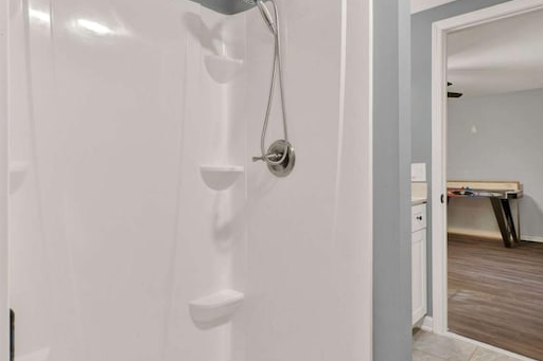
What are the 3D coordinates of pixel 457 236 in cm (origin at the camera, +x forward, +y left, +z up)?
(584, -325, -98)

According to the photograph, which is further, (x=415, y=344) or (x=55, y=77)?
(x=415, y=344)

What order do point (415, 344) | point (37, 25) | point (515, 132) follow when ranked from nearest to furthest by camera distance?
1. point (37, 25)
2. point (415, 344)
3. point (515, 132)

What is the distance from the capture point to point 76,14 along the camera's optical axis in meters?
1.41

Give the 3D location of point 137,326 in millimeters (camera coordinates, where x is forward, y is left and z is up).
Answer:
(1627, 634, -691)

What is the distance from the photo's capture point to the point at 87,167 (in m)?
1.47

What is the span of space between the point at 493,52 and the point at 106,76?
4.04m

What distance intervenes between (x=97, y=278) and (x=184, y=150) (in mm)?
728

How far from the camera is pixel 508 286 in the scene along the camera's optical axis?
3350mm

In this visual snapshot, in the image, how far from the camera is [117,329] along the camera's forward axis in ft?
5.13

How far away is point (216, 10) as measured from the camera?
2.00 metres

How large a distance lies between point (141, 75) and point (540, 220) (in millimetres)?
6376

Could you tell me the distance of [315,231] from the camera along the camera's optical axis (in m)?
1.61

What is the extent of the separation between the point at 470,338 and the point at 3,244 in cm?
277

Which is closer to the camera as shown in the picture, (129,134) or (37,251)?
(37,251)

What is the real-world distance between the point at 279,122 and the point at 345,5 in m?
0.62

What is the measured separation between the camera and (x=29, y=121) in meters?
1.31

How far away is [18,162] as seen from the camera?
1.26 m

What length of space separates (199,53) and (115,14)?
0.46 m

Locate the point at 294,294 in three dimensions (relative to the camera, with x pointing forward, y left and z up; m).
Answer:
(1.69, -0.11, -0.57)

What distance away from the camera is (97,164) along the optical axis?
1494 mm

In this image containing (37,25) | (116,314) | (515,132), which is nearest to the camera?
(37,25)
